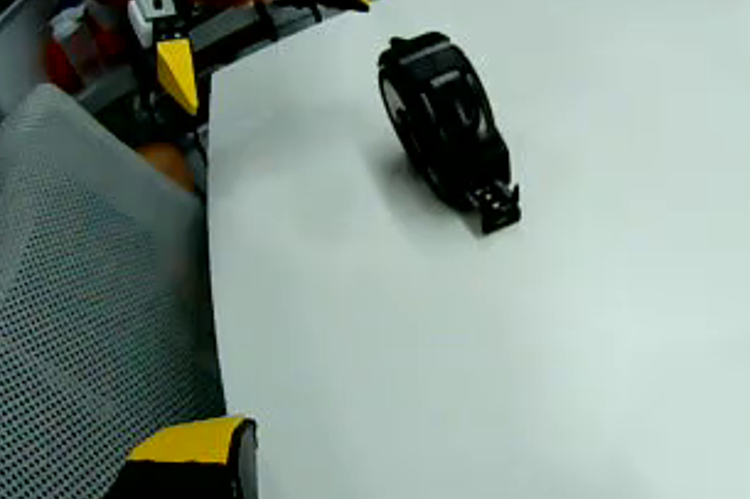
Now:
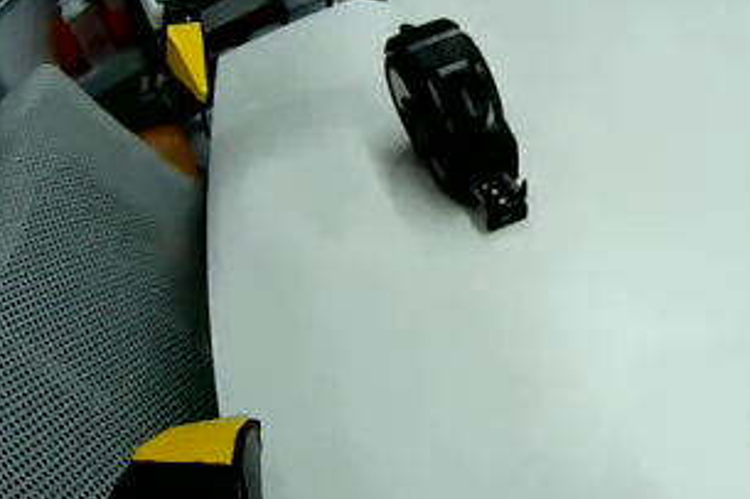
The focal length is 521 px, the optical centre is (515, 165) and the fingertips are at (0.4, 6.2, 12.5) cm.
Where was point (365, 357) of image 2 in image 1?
[366, 360]
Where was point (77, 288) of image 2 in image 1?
[81, 302]
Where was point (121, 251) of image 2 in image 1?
[124, 265]
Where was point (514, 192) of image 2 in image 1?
[507, 196]
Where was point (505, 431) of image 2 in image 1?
[505, 426]
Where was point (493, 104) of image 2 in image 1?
[484, 113]
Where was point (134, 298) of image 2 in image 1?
[138, 311]
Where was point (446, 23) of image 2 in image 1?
[436, 35]
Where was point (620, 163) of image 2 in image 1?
[610, 167]
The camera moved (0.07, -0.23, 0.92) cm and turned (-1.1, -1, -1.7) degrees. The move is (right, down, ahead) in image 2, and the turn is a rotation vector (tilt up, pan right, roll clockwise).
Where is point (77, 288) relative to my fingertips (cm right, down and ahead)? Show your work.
Same point in image 1: (81, 302)
Lens distortion: too large to triangulate
Depth by eye ≈ 19.9 cm
Right of the camera ≈ -23.4 cm
Down from the camera ≈ 6.6 cm
Offset = (right, down, depth) - fingertips = (-23.4, 6.6, 19.9) - (0.4, 6.2, 12.5) = (-23.8, 0.4, 7.4) cm
Would closing now pinch that exact spot? no
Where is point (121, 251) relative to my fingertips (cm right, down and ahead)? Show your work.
Same point in image 1: (124, 265)
Lens distortion: large, but it mostly cancels out here
Corrected for the turn = (124, 265) rotated by (1.1, 1, 1.7) degrees = (137, 242)
Shift in x = 137 - 121 = 16 px
Pixels from centre = 137 - 515 = -378 px
Depth = (focal length × move right - pixels from centre × move ahead) / shift = (521 × 0.07 - (-378) × 0.92) / 16 = (36.47 - (-347.76)) / 16 = 384.23 / 16 = 24.0 cm
Right of the camera ≈ -23.2 cm
Down from the camera ≈ 5.1 cm
Offset = (right, down, depth) - fingertips = (-23.2, 5.1, 24.0) - (0.4, 6.2, 12.5) = (-23.6, -1.1, 11.5) cm
Would closing now pinch that exact spot? no
